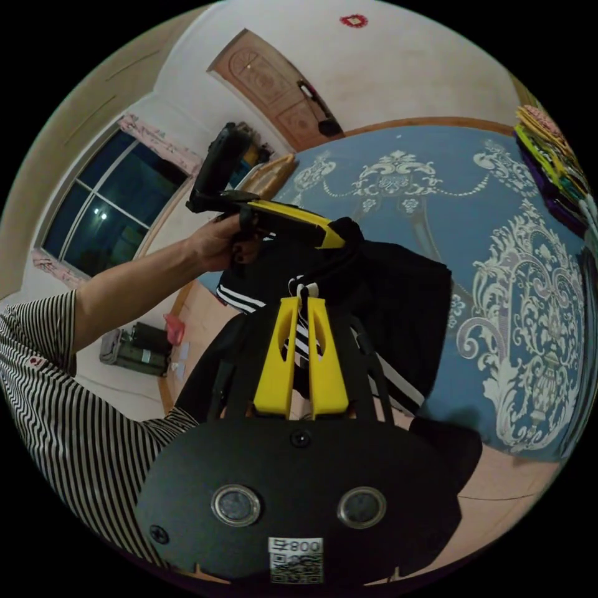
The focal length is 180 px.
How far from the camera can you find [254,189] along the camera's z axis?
4.686 ft

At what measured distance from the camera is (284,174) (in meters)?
1.269

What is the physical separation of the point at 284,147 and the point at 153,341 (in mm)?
5900

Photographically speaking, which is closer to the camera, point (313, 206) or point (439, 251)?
point (439, 251)

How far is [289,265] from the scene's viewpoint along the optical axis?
0.708 metres

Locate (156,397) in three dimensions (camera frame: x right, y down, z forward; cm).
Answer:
(-306.4, 200.5, 274.1)

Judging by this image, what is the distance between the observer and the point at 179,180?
11.109 ft

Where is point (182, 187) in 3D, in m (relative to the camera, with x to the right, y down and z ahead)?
(-3.090, -3.147, 3.442)

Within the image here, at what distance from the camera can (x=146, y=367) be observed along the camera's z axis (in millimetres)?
3116

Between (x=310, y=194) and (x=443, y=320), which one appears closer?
(x=443, y=320)

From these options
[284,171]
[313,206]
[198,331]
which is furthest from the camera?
[198,331]

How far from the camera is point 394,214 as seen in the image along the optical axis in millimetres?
579

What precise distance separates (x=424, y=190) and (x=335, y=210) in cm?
43.5

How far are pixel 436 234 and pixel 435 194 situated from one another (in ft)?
0.757

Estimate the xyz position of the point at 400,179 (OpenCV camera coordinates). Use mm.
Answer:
(489, -601, 623)

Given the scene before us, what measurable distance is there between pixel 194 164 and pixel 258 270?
5061 mm

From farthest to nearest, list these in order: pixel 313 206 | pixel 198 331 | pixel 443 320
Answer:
pixel 198 331 > pixel 313 206 > pixel 443 320

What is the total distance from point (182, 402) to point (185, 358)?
10.199 ft

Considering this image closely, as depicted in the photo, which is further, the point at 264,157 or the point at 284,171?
the point at 264,157

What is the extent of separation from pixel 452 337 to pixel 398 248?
307mm

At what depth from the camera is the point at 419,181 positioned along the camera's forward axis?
0.555 m

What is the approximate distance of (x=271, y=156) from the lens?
3.710 m

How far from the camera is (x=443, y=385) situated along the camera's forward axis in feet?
0.998
